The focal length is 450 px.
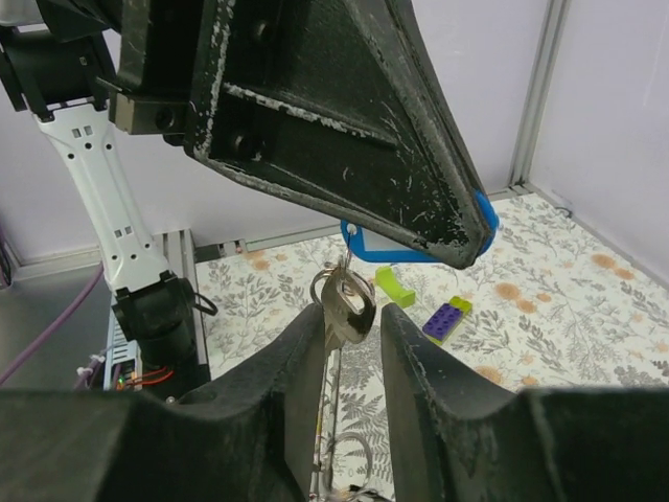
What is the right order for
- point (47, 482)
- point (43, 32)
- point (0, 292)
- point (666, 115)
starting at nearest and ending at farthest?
point (47, 482) → point (43, 32) → point (666, 115) → point (0, 292)

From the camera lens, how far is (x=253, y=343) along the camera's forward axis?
0.637m

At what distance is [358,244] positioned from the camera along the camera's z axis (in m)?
0.140

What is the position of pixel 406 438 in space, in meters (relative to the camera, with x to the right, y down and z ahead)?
(0.012, 0.031, 0.073)

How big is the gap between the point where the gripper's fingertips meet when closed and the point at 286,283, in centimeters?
59.3

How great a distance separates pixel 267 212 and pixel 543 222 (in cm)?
53.9

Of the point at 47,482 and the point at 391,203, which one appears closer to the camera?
the point at 47,482

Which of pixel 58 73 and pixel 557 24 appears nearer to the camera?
pixel 58 73

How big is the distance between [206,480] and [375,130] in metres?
0.093

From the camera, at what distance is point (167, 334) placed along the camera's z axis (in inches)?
22.12

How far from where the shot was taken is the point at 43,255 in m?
0.806

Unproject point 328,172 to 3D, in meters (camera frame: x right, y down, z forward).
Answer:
(-0.001, -0.022, 0.127)

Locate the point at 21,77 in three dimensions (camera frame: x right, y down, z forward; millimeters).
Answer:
(-270, -149, 400)

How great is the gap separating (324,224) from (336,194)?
78.1 centimetres

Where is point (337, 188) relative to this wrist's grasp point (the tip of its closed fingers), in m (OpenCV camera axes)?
(-0.005, -0.038, -0.021)

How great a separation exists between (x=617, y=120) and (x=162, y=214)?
0.823 metres

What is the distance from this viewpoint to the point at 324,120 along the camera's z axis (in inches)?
4.62

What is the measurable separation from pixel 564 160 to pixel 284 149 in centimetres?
91.5

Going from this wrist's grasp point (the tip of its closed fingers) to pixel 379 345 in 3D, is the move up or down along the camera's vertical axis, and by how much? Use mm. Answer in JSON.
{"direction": "down", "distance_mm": 111}

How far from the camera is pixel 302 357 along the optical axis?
96 mm

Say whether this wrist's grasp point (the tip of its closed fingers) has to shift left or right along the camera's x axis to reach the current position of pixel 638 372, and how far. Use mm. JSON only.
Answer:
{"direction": "right", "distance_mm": 395}

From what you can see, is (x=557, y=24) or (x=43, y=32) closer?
(x=43, y=32)

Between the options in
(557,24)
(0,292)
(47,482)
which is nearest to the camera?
(47,482)

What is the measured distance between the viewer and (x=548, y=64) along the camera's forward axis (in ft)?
2.850

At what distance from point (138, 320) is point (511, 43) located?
0.800m

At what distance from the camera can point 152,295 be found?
517 millimetres

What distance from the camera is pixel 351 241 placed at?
141 millimetres
